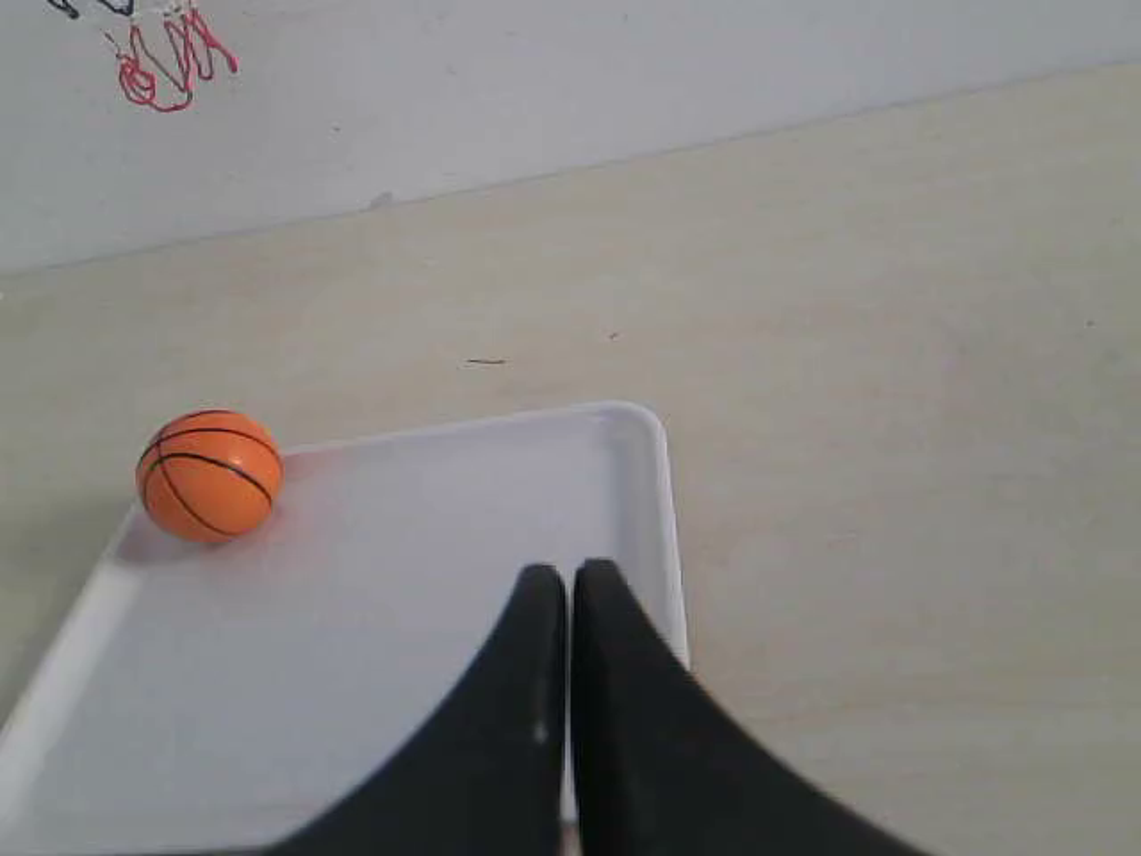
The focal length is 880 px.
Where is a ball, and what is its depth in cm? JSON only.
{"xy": [211, 475], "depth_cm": 37.2}
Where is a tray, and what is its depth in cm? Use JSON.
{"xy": [357, 680], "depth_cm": 33.2}
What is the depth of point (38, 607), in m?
0.404
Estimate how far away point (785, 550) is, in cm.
33.6
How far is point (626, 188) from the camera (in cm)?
62.3
